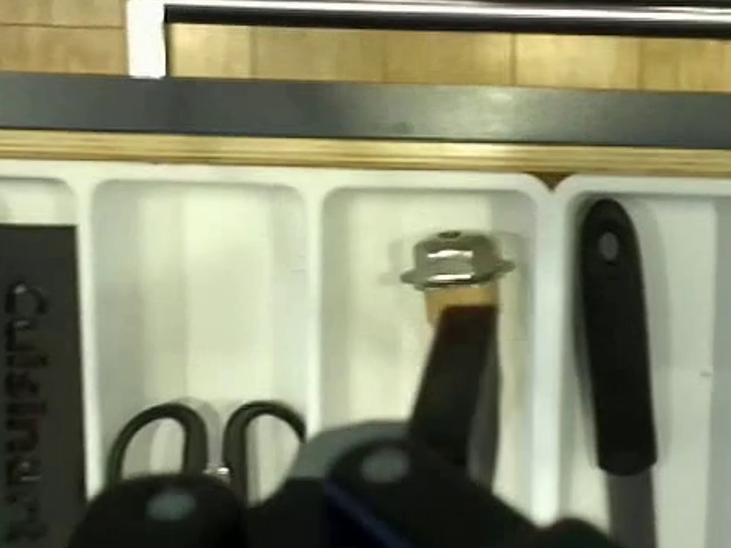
Input: Does the gap between the lens and the whitish divider tray at (551, 200) exceed 20 centimetres?
Output: Yes
Input: Going by depth from the camera, is point (188, 341) the nearer one relative to point (281, 534)?
Output: No
Input: what is distance of point (702, 26) to the camera
Reply in plain English.
Output: In this image, the depth of point (702, 26) is roughly 41.8 centimetres.
